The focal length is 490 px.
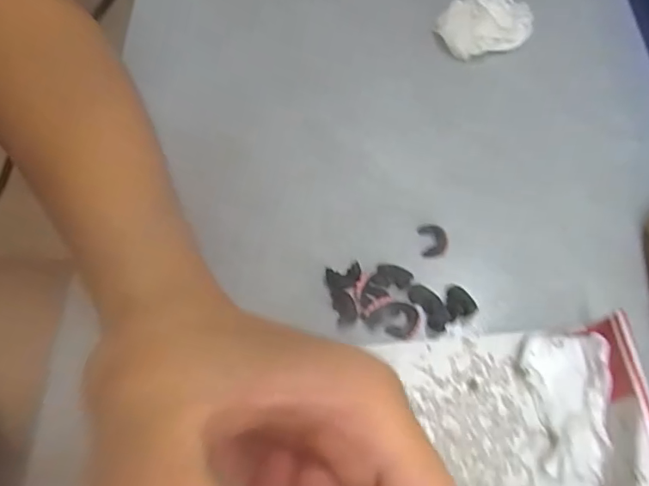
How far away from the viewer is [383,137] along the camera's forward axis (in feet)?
0.843

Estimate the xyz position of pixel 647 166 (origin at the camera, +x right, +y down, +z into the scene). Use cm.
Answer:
(16.6, -3.9, 23.4)

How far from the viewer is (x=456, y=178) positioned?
0.241 meters

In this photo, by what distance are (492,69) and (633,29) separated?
96 mm

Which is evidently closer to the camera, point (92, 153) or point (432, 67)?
point (92, 153)

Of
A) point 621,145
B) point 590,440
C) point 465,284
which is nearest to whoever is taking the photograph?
point 590,440

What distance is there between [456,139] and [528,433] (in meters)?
0.143

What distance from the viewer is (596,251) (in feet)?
0.719

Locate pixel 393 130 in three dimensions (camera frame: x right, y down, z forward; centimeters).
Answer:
(3.7, -5.9, 25.8)

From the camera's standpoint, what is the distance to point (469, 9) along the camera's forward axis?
0.878 feet

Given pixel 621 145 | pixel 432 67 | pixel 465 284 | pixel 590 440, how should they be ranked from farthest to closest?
1. pixel 432 67
2. pixel 621 145
3. pixel 465 284
4. pixel 590 440

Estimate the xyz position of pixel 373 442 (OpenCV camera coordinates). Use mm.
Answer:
(12, 46, 114)

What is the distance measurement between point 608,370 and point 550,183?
9.8 cm

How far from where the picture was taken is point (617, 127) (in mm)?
249

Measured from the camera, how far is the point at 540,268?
21.8 centimetres

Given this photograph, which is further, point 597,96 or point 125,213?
point 597,96

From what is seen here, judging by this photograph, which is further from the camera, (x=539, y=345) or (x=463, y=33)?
(x=463, y=33)

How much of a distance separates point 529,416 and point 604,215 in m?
0.105

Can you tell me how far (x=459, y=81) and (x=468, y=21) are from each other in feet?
0.108

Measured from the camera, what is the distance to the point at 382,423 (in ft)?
0.383

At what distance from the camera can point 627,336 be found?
174 mm

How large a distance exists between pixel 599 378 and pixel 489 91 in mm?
157

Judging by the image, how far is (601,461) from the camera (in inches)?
6.95
